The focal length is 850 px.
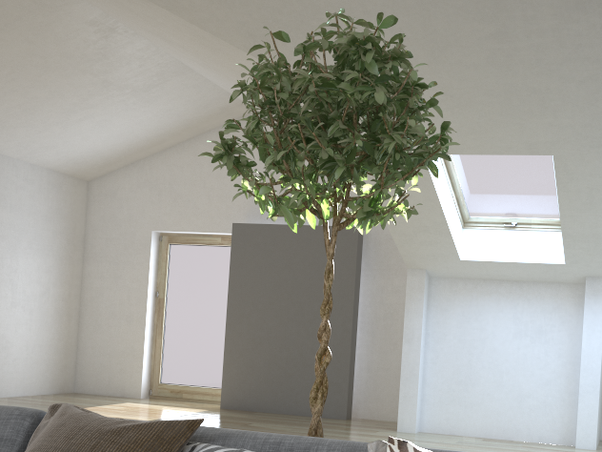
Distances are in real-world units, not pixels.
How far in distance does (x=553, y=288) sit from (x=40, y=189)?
6.28 meters

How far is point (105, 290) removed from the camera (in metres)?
11.4

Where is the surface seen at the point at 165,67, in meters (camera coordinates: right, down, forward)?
(-1.37, -1.61, 9.29)

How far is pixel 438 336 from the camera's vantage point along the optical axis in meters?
8.79

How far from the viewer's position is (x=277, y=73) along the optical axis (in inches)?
107

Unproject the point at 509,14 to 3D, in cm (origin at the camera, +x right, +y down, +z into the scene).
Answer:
(131, -132, 537)

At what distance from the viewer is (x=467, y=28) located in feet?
18.2

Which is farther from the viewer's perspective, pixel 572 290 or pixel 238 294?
pixel 238 294

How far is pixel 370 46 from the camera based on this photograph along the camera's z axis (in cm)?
249

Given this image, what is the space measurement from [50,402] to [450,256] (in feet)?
15.9

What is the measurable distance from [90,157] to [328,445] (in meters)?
9.22

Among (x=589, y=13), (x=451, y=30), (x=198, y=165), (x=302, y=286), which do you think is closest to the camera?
(x=589, y=13)

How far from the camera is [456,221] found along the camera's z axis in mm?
8197

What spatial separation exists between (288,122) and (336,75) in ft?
0.75

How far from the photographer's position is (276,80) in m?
2.74

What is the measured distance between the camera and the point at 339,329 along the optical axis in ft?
32.1

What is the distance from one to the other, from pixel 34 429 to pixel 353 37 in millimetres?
1503

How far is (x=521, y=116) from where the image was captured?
20.4 ft

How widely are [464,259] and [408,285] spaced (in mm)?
727

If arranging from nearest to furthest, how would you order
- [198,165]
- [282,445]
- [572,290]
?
[282,445]
[572,290]
[198,165]

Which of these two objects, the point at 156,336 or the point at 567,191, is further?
the point at 156,336

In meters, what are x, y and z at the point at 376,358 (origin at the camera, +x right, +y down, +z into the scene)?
(0.88, 1.55, 9.89)

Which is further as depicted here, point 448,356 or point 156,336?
point 156,336
